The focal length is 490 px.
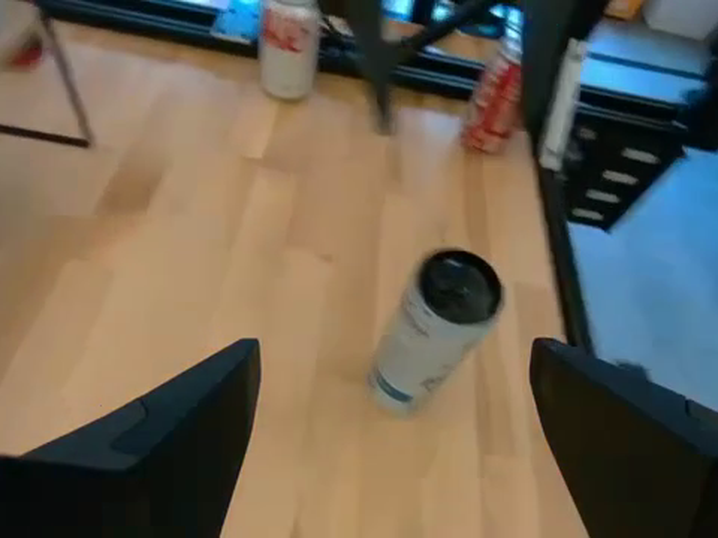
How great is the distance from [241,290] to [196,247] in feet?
0.212

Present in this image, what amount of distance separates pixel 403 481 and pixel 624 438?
318mm

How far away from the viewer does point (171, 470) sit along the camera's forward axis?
65 millimetres

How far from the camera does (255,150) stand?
54.1cm

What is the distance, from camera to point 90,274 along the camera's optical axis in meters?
0.416

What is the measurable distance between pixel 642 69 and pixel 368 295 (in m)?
2.826

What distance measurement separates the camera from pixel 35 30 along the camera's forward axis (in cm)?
38.1

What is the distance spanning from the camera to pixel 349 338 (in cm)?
42.5

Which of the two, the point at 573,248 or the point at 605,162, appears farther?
the point at 605,162

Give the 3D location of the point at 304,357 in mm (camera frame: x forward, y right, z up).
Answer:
(406, -46, -75)

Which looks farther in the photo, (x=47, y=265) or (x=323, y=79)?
(x=323, y=79)

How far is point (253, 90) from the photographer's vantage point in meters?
0.602

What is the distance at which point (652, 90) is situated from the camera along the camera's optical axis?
2.489 metres

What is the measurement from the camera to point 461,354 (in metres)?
0.304

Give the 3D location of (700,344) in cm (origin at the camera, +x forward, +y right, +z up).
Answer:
(153.5, 107.2, -23.8)

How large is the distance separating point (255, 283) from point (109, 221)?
0.153 m

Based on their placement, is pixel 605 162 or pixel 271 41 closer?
pixel 271 41
